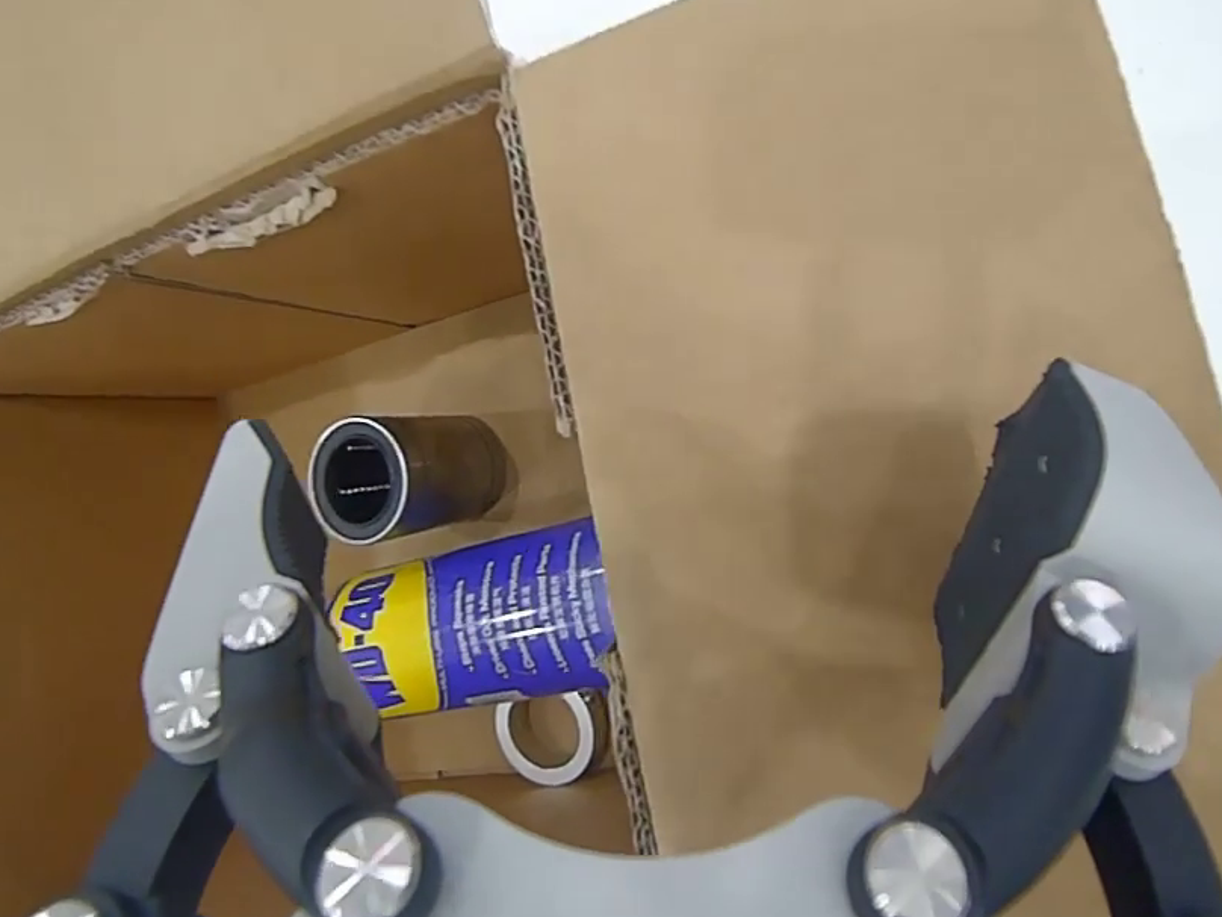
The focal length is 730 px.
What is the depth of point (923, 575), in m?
0.140
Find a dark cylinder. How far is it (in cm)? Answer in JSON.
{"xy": [396, 474], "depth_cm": 28.2}
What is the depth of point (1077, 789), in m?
0.063
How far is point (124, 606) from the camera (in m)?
0.336
